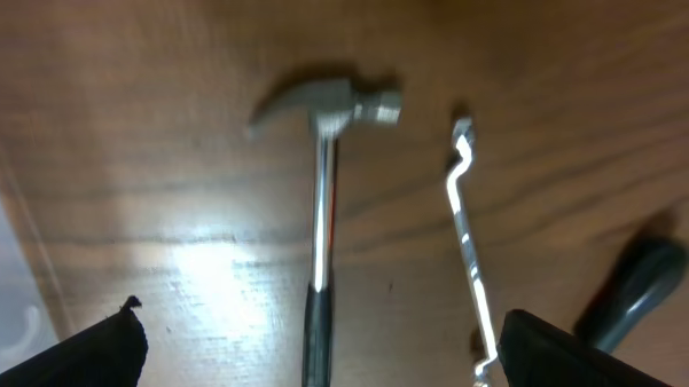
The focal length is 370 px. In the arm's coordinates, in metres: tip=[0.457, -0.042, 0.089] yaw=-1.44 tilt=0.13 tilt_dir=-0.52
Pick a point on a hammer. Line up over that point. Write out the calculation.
Hammer: pixel (321, 229)
Spot straight below the gripper: (304, 209)
Error right in the image ≈ 0.009 m
Error up in the image ≈ -0.010 m
Image right, in the arm's axes = (cos(yaw), sin(yaw)) = (cos(-1.44), sin(-1.44)) = (0.130, -0.991)
Image up, in the arm's axes = (-sin(yaw), cos(yaw)) = (0.991, 0.130)
Move = error right × image right + error up × image up = 0.009 × (0.130, -0.991) + (-0.010) × (0.991, 0.130) = (-0.009, -0.010) m
New position = tip + move = (0.457, -0.042) + (-0.009, -0.010) = (0.448, -0.052) m
Distance to move = √((-0.009)² + (-0.010)²) = 0.013 m
Lined up already (within 0.02 m)? 0.013 < 0.02, so yes
